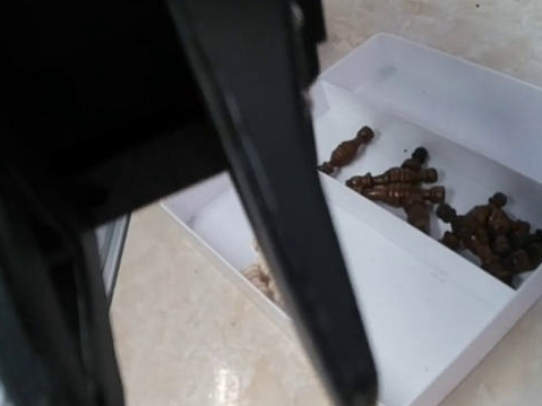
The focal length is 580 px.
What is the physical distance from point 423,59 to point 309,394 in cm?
31.9

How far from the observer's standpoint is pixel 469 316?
34.9cm

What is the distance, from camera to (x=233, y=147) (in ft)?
0.24

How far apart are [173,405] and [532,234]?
0.26 metres

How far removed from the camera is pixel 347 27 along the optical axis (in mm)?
629

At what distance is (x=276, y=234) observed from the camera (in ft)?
0.23

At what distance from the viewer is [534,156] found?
0.42 meters

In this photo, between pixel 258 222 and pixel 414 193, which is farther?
pixel 414 193

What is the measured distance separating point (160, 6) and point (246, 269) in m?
0.34

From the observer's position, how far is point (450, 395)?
32.0 cm

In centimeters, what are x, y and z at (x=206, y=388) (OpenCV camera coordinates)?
(-4.2, 12.4, 37.1)

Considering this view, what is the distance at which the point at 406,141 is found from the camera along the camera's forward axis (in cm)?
46.9

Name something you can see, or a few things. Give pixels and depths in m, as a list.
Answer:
- tray [444,333]: 0.346 m

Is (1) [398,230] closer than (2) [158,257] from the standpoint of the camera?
Yes

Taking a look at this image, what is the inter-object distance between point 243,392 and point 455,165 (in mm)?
229

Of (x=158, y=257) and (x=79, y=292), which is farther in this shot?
(x=158, y=257)

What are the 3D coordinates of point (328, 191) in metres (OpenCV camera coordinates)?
(0.044, -0.009, 0.446)

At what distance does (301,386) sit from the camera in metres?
0.35
